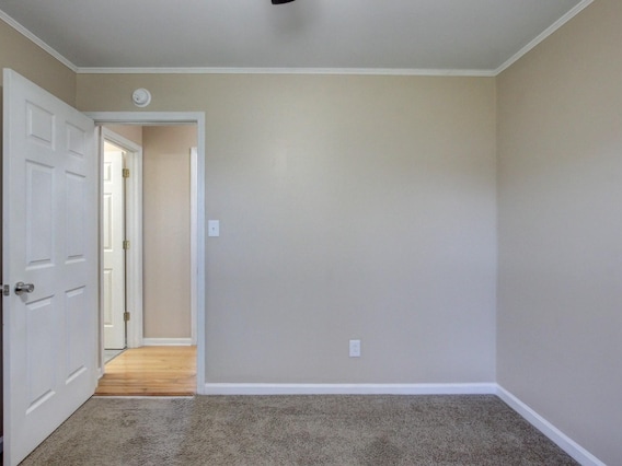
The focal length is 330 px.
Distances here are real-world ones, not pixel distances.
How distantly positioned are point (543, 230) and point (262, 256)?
5.93 ft

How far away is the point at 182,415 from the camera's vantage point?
2121 millimetres

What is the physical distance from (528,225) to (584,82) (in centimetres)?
84

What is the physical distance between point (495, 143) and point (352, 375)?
2025 mm

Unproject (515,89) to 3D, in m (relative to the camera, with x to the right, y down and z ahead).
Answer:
(1.38, -0.98, 2.29)

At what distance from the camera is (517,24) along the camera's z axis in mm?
1930

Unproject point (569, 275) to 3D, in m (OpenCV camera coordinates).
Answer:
(1.42, 0.23, 1.86)

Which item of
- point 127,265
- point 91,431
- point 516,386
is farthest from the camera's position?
point 127,265

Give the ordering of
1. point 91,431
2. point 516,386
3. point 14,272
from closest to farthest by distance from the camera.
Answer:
point 14,272 → point 91,431 → point 516,386

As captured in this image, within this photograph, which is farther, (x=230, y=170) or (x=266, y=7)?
(x=230, y=170)

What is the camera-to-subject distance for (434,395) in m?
2.45

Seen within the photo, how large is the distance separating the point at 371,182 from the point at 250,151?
0.92 m

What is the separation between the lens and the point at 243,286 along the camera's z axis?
2.38 metres

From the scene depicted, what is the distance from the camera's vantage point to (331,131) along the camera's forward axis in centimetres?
241

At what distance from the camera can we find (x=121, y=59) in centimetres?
220

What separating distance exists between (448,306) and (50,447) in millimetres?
2659

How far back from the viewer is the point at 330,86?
2.41 meters

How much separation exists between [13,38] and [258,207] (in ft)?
5.64

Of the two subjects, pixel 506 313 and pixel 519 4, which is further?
pixel 506 313

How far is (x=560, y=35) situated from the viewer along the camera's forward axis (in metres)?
1.91

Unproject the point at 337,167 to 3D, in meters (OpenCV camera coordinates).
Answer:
(0.19, -0.48, 2.42)

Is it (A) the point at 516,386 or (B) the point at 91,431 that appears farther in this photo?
(A) the point at 516,386

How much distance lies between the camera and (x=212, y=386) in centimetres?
236
